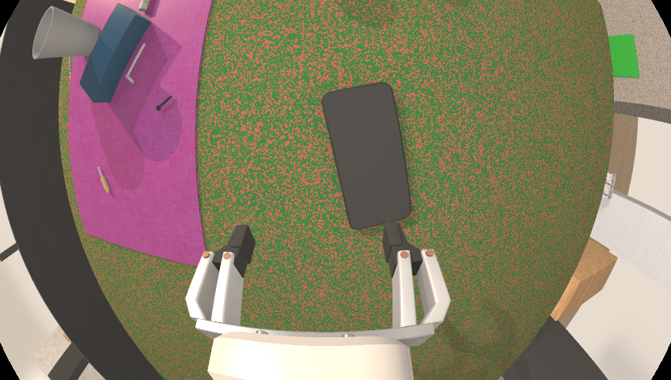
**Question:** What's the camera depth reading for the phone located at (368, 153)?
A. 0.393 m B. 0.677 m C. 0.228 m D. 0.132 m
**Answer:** C

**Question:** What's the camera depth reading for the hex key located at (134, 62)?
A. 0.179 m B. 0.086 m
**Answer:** A

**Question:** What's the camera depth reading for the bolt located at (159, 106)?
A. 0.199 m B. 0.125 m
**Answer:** A

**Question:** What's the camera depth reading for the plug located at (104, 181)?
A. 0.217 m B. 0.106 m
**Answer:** A

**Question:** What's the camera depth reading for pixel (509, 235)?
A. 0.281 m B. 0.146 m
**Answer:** A

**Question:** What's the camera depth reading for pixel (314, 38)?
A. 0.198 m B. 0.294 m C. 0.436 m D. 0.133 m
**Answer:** A

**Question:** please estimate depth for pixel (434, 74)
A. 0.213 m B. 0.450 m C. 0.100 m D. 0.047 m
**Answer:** A

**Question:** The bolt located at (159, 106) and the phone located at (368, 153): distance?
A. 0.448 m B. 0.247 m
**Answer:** B

